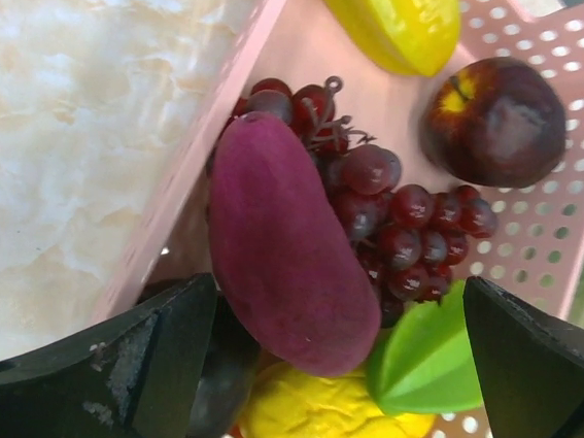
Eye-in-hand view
Measured directly from the gripper's fingertips, is the yellow fruit near x=400, y=21 more than 20 centimeters away? -> no
Moving left or right — which one takes the gripper toward the pink basket near x=573, y=43? -> right
is the yellow fruit near x=400, y=21 down or up from the magenta sweet potato in the frame -> up
